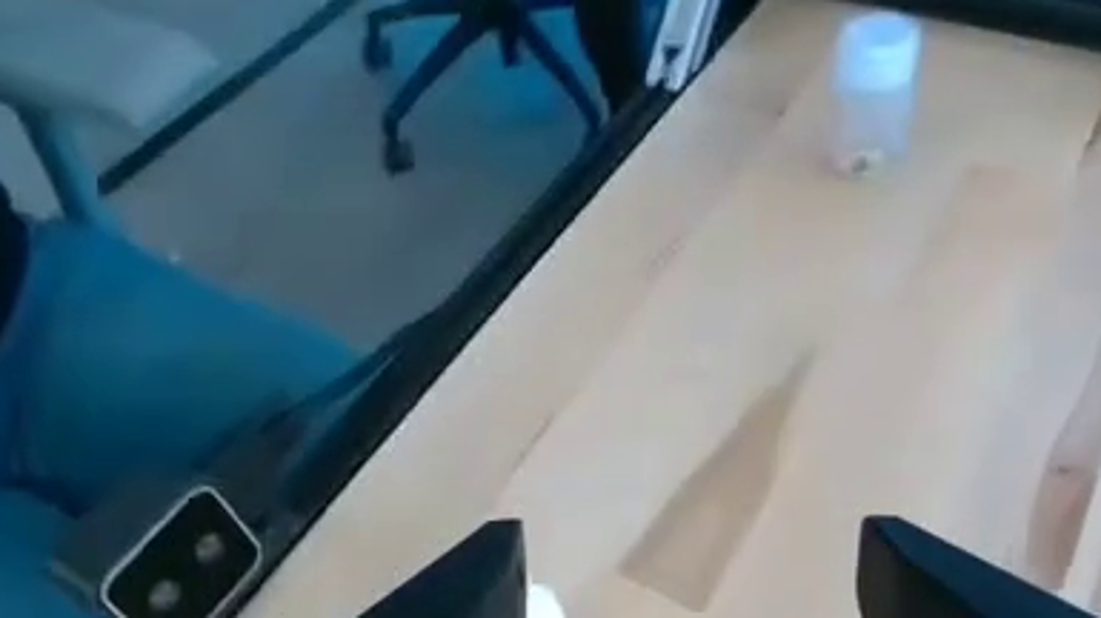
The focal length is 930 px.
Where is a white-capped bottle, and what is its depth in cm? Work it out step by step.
Pixel: (876, 47)
Opposite edges: (874, 170), (879, 13)
Apparent size = √((879 - 874)² + (170 - 13)²) = 157 px
Real size ≈ 6.4 cm
Distance = focal length × real size / apparent size = 930 × 6.4 / 157 = 37.9 cm
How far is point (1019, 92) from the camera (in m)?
0.43
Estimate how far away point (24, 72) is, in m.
0.58
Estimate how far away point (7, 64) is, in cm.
58.5
